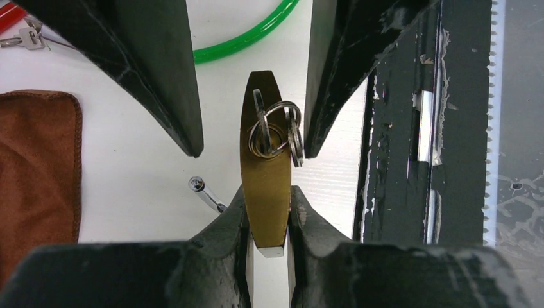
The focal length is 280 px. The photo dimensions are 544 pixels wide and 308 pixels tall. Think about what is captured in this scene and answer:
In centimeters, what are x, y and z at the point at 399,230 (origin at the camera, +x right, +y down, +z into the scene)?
(11.3, 7.0, 25.4)

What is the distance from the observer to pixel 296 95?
0.868 ft

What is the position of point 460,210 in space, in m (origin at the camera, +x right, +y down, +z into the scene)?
(0.171, 0.052, 0.256)

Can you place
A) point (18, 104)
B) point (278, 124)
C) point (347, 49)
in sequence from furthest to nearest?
point (18, 104) > point (278, 124) > point (347, 49)

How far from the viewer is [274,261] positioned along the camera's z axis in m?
0.249

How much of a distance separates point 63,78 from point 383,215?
325 millimetres

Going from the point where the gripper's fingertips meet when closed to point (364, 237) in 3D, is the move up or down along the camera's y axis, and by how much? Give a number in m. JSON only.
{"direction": "down", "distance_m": 0.057}

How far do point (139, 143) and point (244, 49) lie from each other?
0.132 meters

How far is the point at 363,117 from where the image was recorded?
0.265m

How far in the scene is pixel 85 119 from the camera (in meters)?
0.254

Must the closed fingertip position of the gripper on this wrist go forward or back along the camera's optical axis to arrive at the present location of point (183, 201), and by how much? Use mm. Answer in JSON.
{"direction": "forward", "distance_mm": 101}

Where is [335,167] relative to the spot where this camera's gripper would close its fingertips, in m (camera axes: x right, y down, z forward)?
(0.057, -0.007, 0.111)

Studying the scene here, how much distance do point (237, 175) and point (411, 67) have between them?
199mm

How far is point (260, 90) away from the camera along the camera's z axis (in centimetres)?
10.2

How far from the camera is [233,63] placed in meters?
0.265

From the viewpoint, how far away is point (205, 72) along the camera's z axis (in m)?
0.263

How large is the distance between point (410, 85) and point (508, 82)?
0.322ft

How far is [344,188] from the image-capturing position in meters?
0.258

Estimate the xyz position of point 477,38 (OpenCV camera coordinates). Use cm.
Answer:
(20.1, -11.6, 27.4)

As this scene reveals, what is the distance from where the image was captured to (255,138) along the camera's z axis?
9.0 centimetres

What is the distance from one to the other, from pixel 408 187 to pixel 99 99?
300 mm

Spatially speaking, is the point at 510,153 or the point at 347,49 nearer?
the point at 347,49

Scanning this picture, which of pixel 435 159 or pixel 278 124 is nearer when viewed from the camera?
pixel 278 124

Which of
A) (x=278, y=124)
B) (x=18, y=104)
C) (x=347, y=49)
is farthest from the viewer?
(x=18, y=104)

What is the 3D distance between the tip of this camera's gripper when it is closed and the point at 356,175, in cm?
13.5

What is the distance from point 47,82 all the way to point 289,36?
0.762ft

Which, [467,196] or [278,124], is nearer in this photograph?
[278,124]
